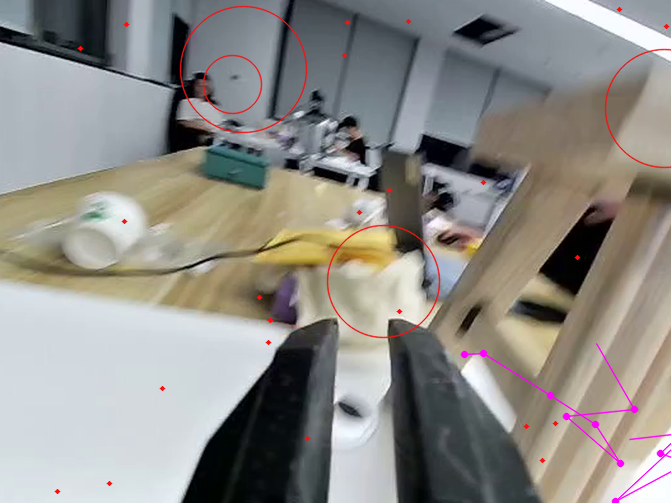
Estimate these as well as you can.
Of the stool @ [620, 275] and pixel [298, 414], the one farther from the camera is the stool @ [620, 275].
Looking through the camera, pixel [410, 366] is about 6.9 cm away.
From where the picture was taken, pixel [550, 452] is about 14.8 cm away.
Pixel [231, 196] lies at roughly 94.8 cm from the camera.
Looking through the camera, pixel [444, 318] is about 22.8 cm away.
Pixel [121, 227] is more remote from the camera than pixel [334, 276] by 9.0 cm.
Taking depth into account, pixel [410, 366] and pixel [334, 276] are 32.3 cm apart.
